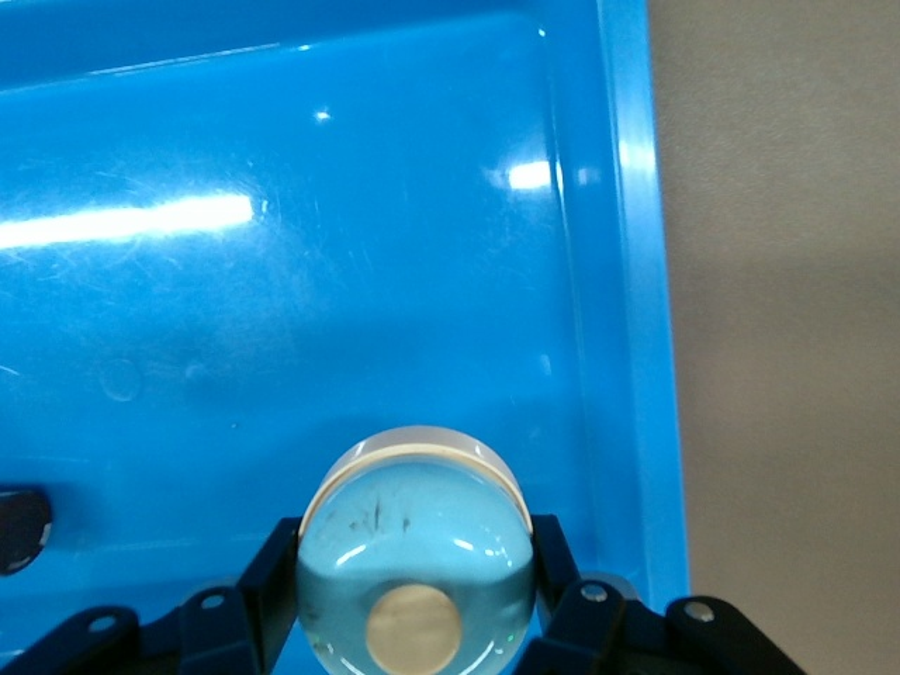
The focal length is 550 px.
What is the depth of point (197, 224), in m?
0.196
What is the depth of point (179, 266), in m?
0.198
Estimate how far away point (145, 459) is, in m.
0.211
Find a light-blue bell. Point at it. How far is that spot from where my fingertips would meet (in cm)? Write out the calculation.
Where the fingertips would meet: pixel (417, 537), depth ≈ 16.4 cm
Light-blue bell: pixel (416, 564), depth ≈ 11.5 cm
Forward = object depth − fingertip depth = 11.5 − 16.4 = -4.9 cm
Right of the fingertips ≈ 0.3 cm
Down from the fingertips ≈ -1.2 cm
Straight-line distance = √(forward² + right² + down²) = √((-4.9)² + 0.3² + (-1.2)²) = 5.1 cm
